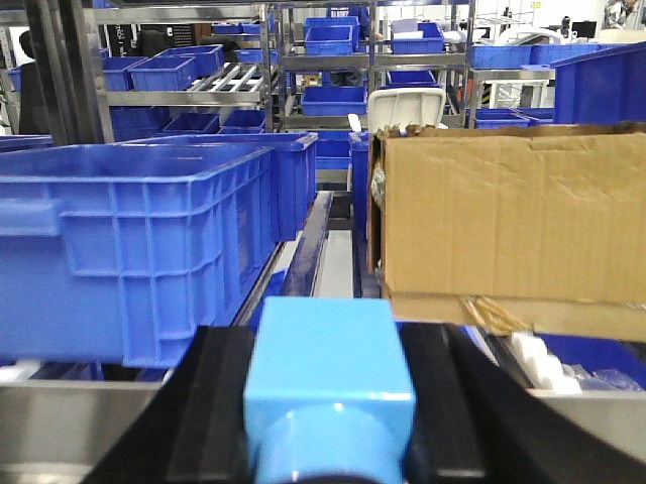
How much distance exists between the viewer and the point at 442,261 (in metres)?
0.492

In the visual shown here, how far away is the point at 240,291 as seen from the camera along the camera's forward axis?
0.572 metres

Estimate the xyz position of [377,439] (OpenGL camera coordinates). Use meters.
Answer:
(0.009, -0.035, -0.083)

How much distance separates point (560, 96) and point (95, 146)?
0.956 metres

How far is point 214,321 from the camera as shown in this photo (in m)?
0.461

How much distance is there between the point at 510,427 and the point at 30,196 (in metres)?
0.414

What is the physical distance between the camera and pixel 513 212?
1.556 ft

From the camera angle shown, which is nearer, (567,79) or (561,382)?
(561,382)

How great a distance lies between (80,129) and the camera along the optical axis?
1062 millimetres

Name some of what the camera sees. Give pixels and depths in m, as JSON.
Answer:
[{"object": "wide blue bin", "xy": [131, 243], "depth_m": 0.399}, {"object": "light blue block", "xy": [329, 388], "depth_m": 0.086}, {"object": "cardboard box", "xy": [516, 213], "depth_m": 0.474}]

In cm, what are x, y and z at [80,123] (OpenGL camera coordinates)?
(-50.6, 22.2, -105.8)

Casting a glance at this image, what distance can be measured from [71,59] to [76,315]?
781 mm

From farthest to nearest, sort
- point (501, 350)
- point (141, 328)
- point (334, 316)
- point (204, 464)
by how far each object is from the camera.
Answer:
point (501, 350), point (141, 328), point (334, 316), point (204, 464)

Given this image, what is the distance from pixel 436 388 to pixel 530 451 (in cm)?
2.3

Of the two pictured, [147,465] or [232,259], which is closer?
[147,465]

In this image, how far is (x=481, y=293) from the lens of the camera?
1.618ft

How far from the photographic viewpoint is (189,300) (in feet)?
1.366

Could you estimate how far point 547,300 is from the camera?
0.489 m
